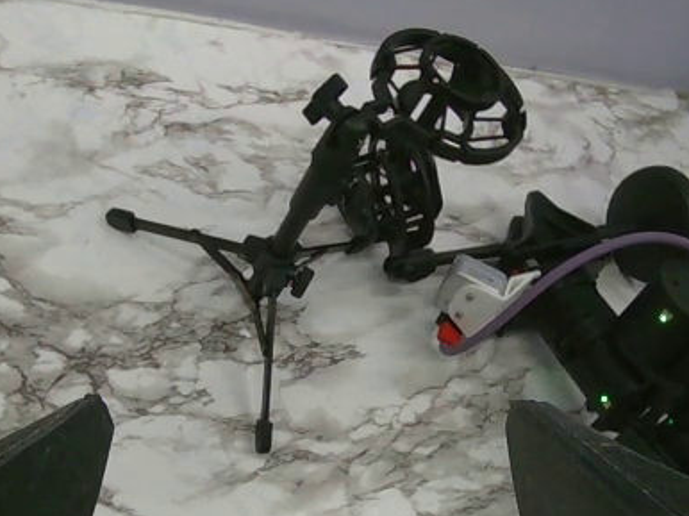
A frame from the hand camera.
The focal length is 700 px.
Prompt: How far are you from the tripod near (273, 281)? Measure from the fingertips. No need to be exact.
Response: Around 31 centimetres

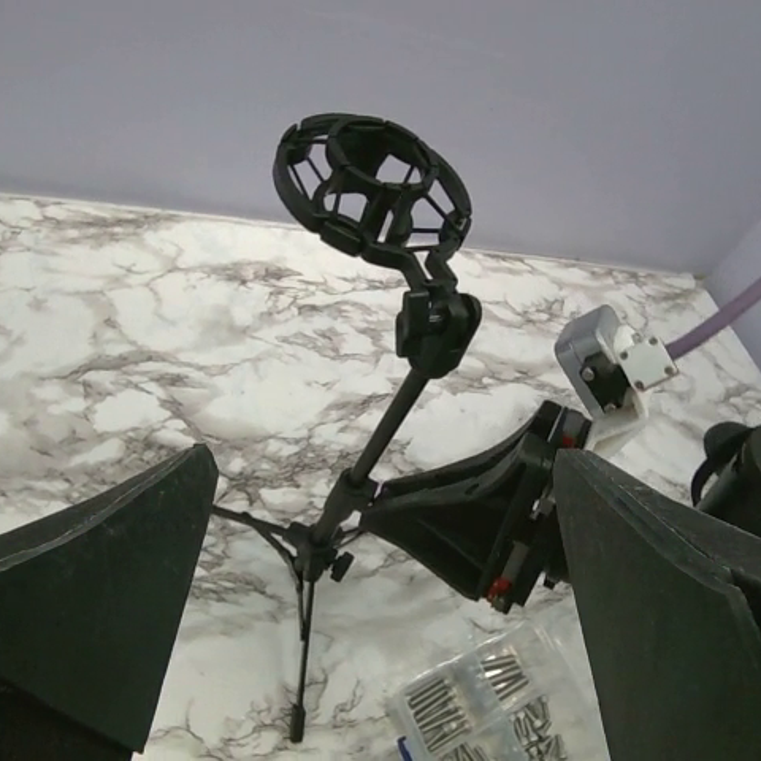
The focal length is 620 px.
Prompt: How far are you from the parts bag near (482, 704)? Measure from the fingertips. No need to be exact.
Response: Around 39 centimetres

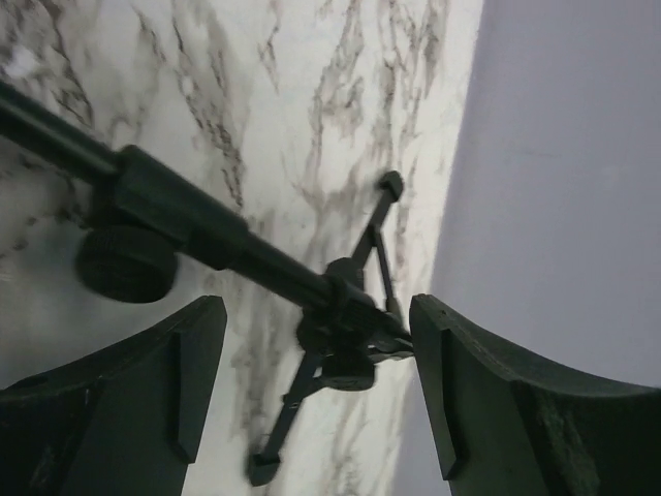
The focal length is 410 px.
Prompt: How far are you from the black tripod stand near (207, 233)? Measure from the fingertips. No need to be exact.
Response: Around 6 centimetres

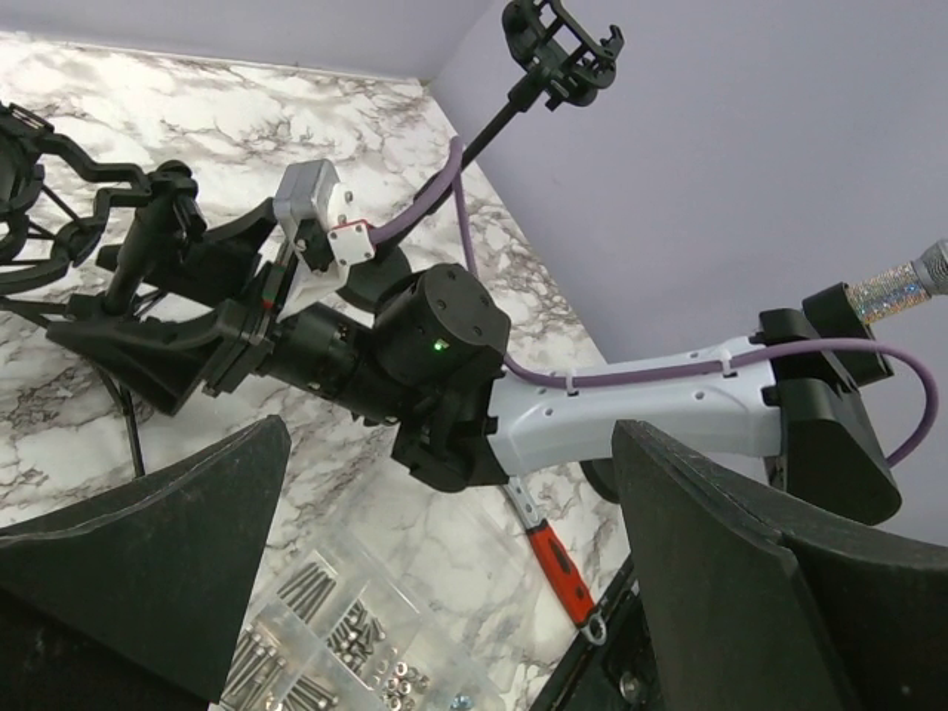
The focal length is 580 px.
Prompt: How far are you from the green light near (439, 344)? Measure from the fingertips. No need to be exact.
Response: Around 18 centimetres

